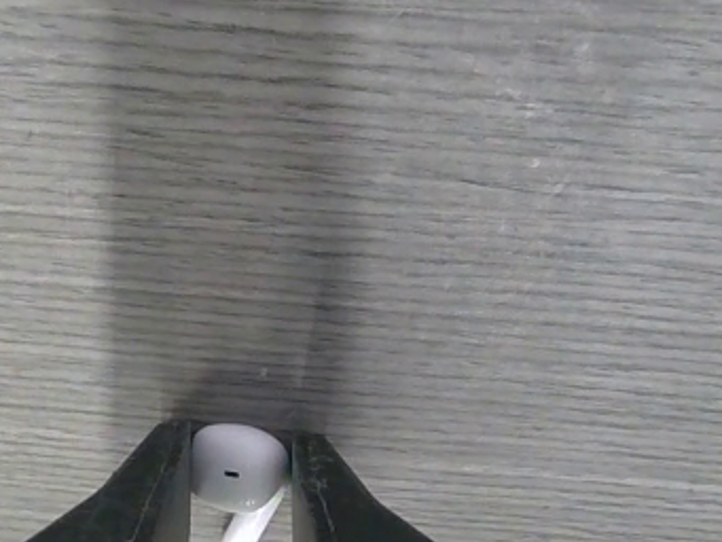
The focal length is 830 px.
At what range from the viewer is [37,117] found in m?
0.121

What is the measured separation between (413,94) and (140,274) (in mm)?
51

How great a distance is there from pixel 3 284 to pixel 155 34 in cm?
4.8

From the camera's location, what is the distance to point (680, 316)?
14.1cm

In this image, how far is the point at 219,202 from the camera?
12.8 cm

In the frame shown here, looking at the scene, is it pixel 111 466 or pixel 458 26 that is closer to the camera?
pixel 458 26

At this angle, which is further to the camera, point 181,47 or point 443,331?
point 443,331

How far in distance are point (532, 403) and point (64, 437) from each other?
83 millimetres

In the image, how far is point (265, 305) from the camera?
0.136m

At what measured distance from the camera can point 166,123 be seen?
0.403ft

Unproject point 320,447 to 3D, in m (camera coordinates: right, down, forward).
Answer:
(-0.006, 0.028, 0.130)

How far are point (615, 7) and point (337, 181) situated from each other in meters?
0.044

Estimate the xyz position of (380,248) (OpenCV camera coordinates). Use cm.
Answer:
(0.3, -0.3, 13.3)

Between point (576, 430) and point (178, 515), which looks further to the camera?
point (576, 430)

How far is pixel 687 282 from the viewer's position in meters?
0.139

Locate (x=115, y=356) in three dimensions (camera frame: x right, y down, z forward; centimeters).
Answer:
(-4.2, 1.5, 13.8)

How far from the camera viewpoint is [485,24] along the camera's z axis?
0.121m

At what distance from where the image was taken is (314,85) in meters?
0.122

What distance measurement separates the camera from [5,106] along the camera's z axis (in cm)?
12.0

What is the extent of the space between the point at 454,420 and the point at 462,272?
0.092ft

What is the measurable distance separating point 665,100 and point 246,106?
60mm
